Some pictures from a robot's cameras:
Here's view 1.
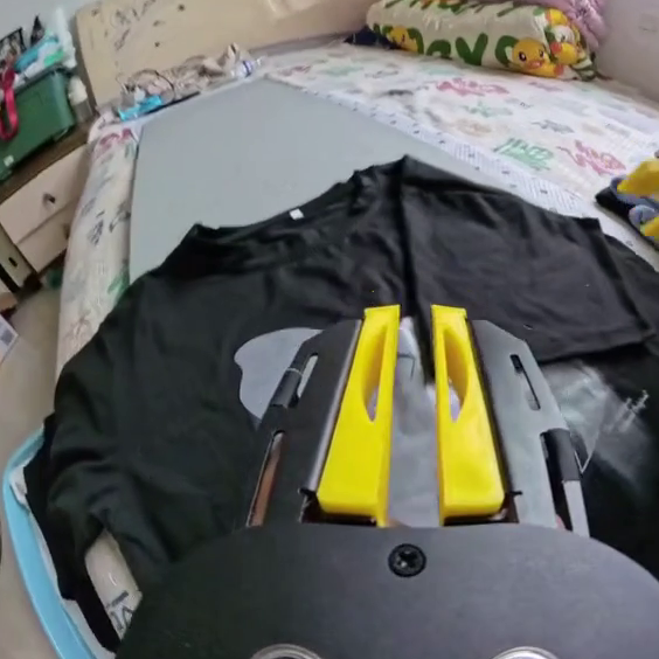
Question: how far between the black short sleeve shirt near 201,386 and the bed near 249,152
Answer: 27.8 inches.

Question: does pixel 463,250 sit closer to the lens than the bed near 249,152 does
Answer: Yes.

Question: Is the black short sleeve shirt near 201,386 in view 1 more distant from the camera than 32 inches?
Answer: No.

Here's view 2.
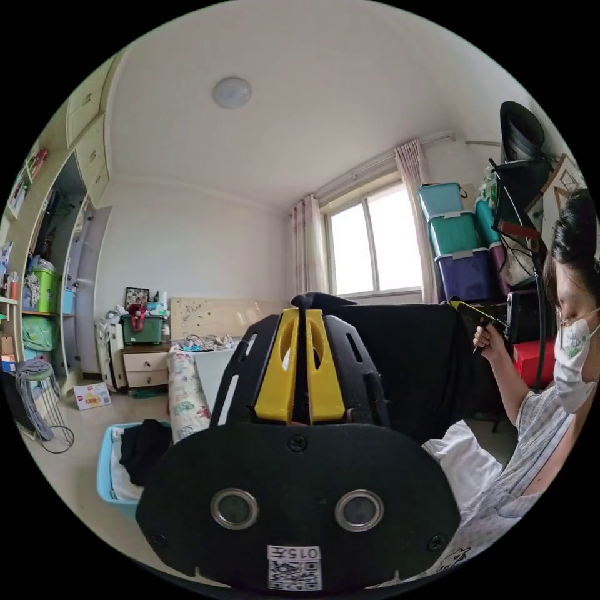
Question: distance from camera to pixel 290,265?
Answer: 189.1 inches.

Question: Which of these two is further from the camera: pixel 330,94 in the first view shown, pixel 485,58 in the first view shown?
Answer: Pixel 485,58 in the first view shown.

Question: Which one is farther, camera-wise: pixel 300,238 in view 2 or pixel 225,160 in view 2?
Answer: Pixel 300,238 in view 2.

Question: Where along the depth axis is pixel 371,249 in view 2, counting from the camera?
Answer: 136.7 inches.

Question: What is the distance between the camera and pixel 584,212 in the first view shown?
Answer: 19.4 inches.

